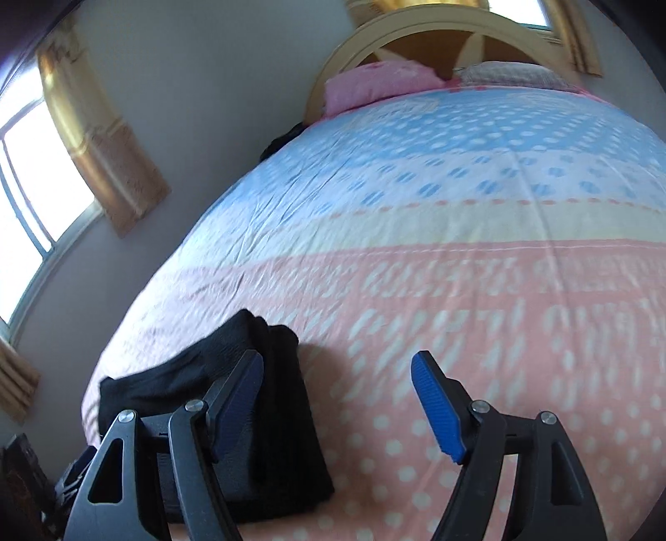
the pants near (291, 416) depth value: 14.7cm
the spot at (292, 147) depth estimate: 83.4cm
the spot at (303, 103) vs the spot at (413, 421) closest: the spot at (413, 421)
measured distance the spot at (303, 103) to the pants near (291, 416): 193.2cm
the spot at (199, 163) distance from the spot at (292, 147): 94.1cm
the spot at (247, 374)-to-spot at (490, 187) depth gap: 14.4cm
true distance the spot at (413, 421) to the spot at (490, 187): 26.7cm
